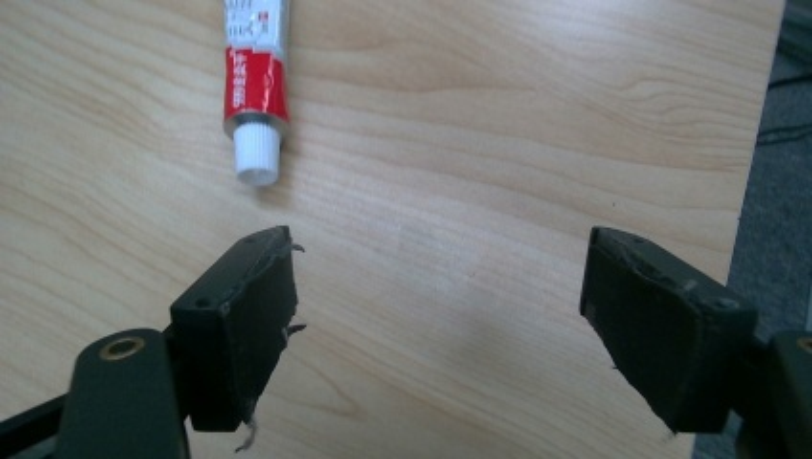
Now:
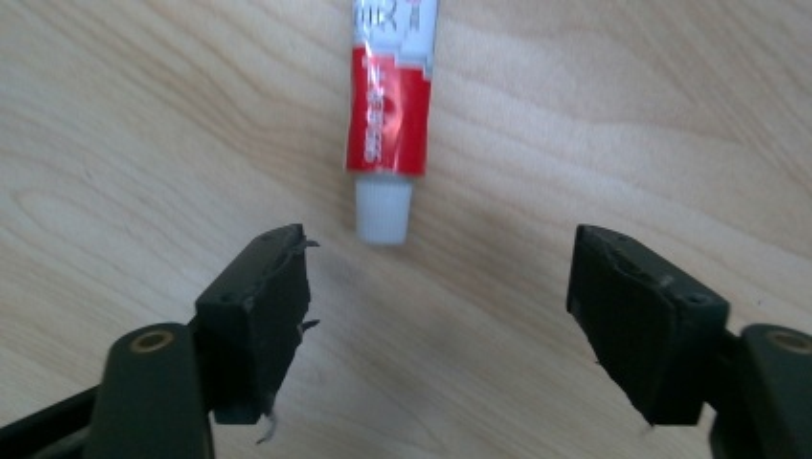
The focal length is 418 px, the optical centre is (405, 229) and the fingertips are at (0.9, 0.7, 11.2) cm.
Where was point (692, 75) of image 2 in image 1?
[481, 56]
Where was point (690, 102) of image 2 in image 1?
[488, 70]
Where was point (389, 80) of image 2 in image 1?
[249, 60]
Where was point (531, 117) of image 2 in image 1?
[374, 96]
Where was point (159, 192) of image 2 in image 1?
[80, 188]
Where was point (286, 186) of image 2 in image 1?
[189, 169]
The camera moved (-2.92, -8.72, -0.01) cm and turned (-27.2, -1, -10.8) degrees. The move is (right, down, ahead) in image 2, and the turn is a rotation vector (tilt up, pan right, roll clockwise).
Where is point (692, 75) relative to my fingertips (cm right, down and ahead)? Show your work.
In image 1: (481, 56)
Lens distortion: small
With the camera's turn undone = (481, 56) rotated by (27.2, 1, 10.8) degrees = (590, -233)
Disparity in y = -233 - 75 = -308 px
Pixels from centre = -233 - 229 = -462 px
Depth = (focal length × move down - pixels from centre × move ahead) / disparity = (418 × (-8.72) - (-462) × (-0.01)) / (-308) = (-3644.96 - 4.62) / (-308) = -3649.58 / (-308) = 11.8 cm
Right of the camera = (x - centre x) × depth / focal length = (692 - 405) × 11.8 / 418 = 8.1 cm
Down from the camera = (y - centre y) × depth / focal length = (75 - 229) × 11.8 / 418 = -4.3 cm
From the fingertips = (right, down, depth) - fingertips = (8.1, -4.3, 11.8) - (0.9, 0.7, 11.2) = (7.2, -5.0, 0.6) cm
Between the fingers? no
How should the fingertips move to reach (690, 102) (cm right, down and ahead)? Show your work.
In image 1: (488, 70)
Lens distortion: small
With the camera's turn undone = (488, 70) rotated by (27.2, 1, 10.8) degrees = (592, -204)
Disparity in y = -204 - 102 = -306 px
Pixels from centre = -204 - 229 = -433 px
Depth = (focal length × move down - pixels from centre × move ahead) / disparity = (418 × (-8.72) - (-433) × (-0.01)) / (-306) = (-3644.96 - 4.33) / (-306) = -3649.29 / (-306) = 11.9 cm
Right of the camera = (x - centre x) × depth / focal length = (690 - 405) × 11.9 / 418 = 8.1 cm
Down from the camera = (y - centre y) × depth / focal length = (102 - 229) × 11.9 / 418 = -3.6 cm
From the fingertips = (right, down, depth) - fingertips = (8.1, -3.6, 11.9) - (0.9, 0.7, 11.2) = (7.2, -4.3, 0.7) cm
Between the fingers? no
